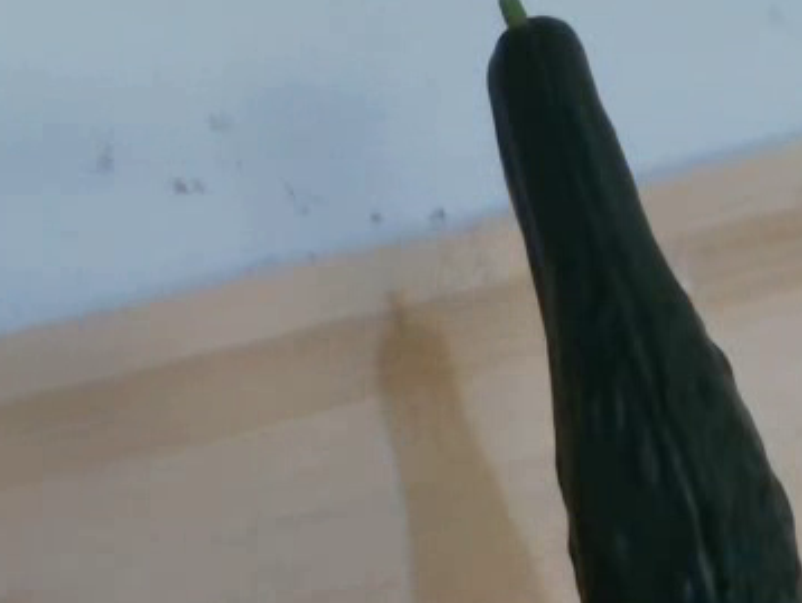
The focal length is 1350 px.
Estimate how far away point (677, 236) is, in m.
0.371
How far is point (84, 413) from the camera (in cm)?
34.1
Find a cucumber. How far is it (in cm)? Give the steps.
Location: (679, 509)
Opposite edges: (561, 485), (760, 442)
Apparent span = √((760 - 561)² + (485 - 442)²) = 204 px
Physical span ≈ 2.8 cm
Distance = focal length × physical span / apparent span = 1350 × 2.8 / 204 = 18.5 cm
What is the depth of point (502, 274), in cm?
36.4
